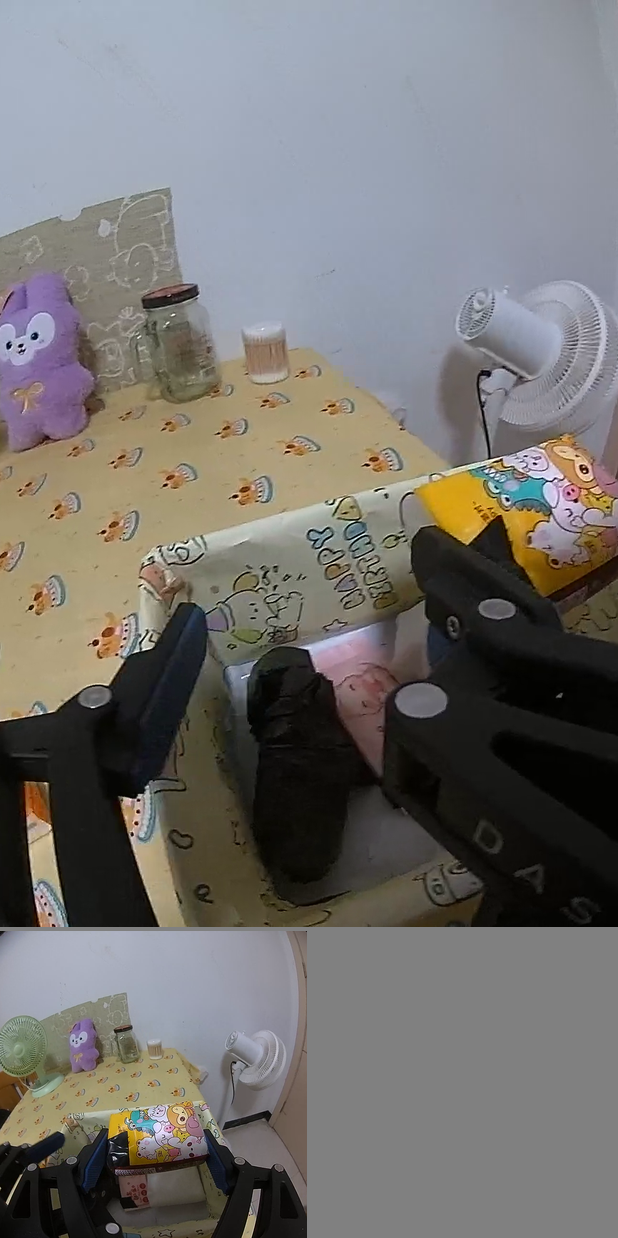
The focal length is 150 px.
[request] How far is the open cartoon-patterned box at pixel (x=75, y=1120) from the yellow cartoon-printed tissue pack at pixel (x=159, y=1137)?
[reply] Roughly 5.8 in.
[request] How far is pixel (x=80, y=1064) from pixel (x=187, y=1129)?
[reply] Roughly 22.1 in.
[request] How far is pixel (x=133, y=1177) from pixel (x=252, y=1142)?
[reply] Roughly 44.6 in.
